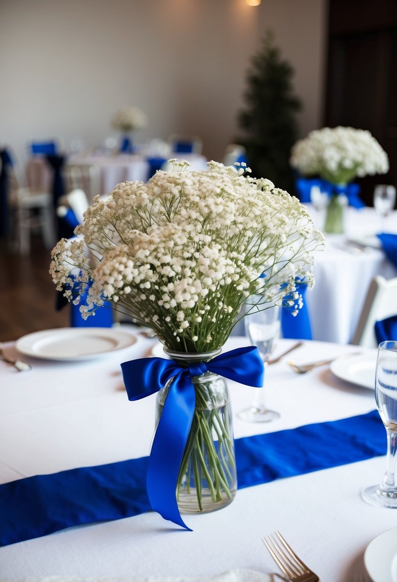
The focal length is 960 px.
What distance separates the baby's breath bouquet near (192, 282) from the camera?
1.094 m
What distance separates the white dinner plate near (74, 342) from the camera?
1.760 m
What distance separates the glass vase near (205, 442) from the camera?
1.175 m
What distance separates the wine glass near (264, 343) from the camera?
1.436 m
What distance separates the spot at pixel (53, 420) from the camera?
1.416 m
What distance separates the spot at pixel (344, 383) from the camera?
1.563 m
